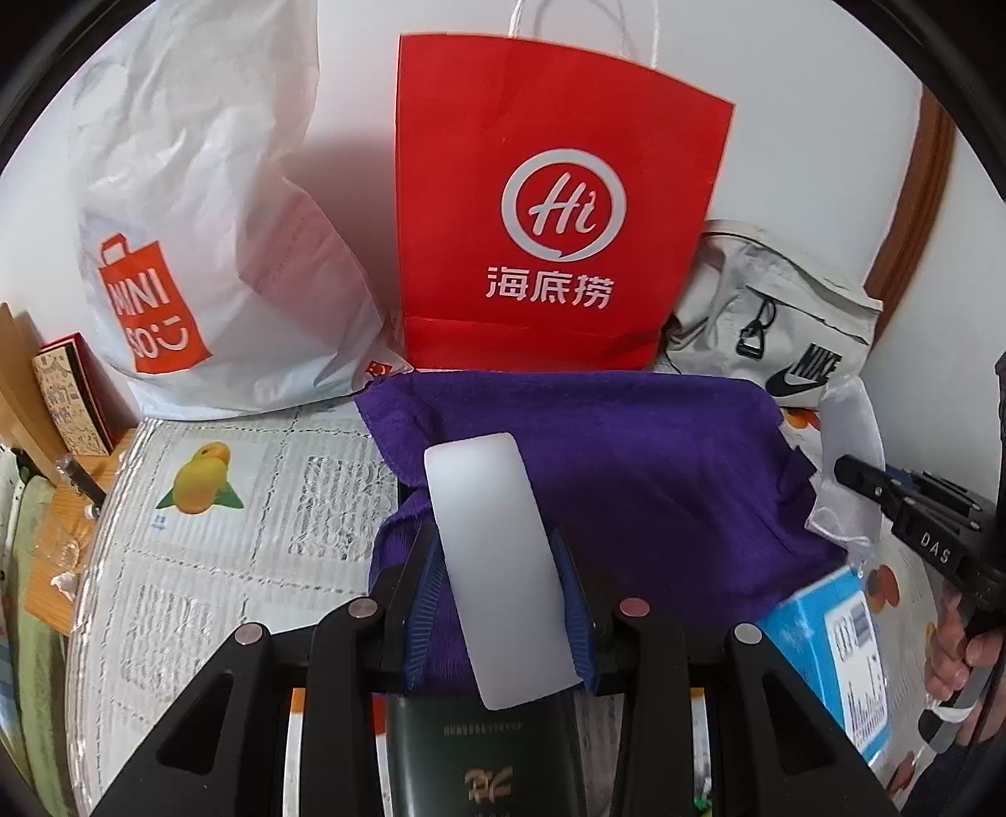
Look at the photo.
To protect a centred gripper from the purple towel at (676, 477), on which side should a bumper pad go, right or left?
right
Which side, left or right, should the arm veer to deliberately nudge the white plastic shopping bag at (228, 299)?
left
